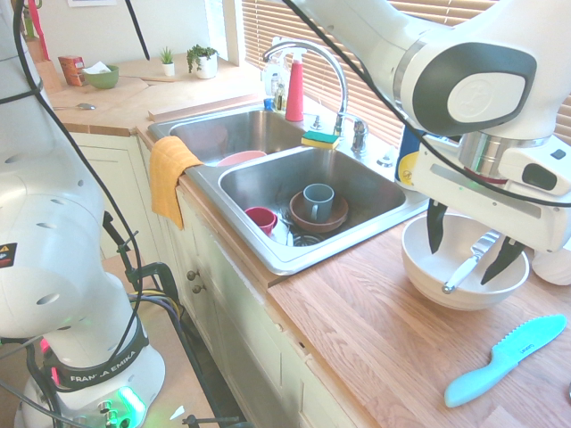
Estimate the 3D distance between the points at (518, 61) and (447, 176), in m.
0.183
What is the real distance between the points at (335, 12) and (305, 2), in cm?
4.1
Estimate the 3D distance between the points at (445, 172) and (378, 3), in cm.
22.4
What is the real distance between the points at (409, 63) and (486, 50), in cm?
6.6
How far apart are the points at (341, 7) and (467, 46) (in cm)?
13.7
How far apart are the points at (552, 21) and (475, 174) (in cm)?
16.4
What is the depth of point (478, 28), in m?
0.308
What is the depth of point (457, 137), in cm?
44.4
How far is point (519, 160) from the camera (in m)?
0.363
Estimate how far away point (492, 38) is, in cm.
30.3
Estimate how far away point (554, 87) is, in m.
0.326
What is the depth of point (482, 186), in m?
0.429
